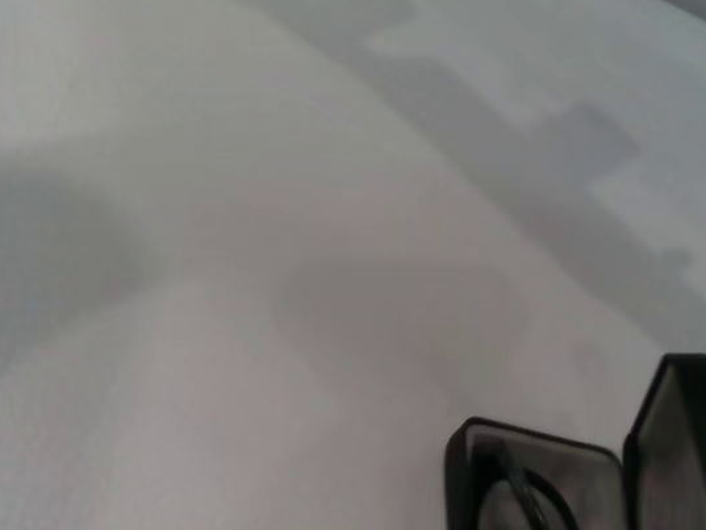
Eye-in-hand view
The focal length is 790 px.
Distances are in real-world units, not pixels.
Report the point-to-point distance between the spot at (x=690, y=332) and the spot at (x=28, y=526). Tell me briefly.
My estimate is 0.297 m.
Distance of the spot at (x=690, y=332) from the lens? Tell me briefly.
Looks like 0.376 m.
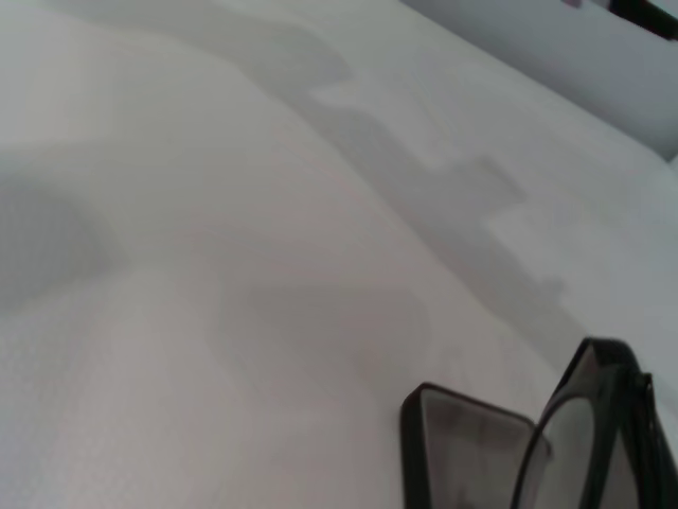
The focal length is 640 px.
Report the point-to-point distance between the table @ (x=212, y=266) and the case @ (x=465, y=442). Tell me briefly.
My estimate is 0.132 m.
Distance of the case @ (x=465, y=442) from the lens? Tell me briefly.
Looks like 0.270 m.
